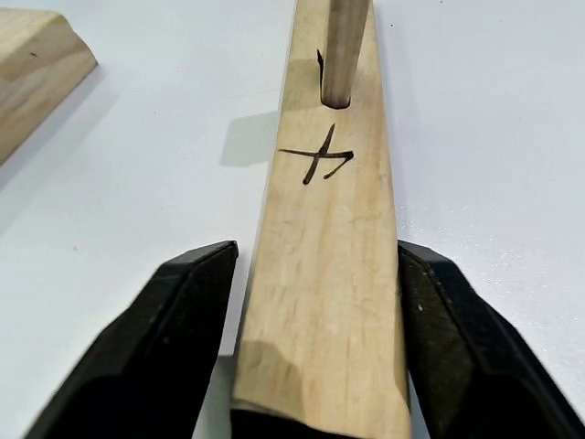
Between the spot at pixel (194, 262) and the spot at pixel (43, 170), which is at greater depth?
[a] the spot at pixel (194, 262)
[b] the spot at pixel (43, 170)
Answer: b
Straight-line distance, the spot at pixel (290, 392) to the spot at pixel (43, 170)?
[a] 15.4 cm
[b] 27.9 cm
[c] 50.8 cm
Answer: a
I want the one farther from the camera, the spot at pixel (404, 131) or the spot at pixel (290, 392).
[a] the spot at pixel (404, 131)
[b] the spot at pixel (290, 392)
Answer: a
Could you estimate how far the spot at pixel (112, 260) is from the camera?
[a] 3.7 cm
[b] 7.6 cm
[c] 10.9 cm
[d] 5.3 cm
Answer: c
